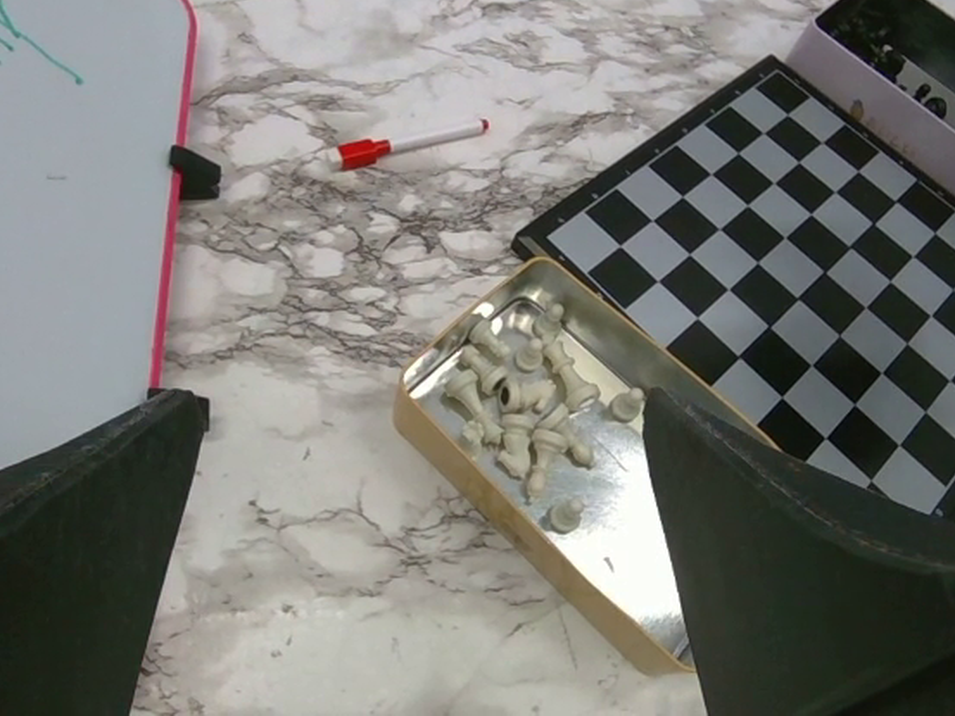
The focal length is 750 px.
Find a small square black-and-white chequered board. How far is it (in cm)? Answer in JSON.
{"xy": [786, 254], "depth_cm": 47.3}
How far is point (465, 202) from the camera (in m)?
0.477
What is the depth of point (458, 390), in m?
0.399
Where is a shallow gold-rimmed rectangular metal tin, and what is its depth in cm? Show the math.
Pixel: (613, 363)
Edge pixels: (518, 550), (693, 374)
Size in pixels = √((693 - 518)² + (550 - 374)²) = 248 px
Actual size ≈ 12.9 cm
Depth = focal length · actual size / size in pixels = 750 · 12.9 / 248 = 39.0 cm
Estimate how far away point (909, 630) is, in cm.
6.4
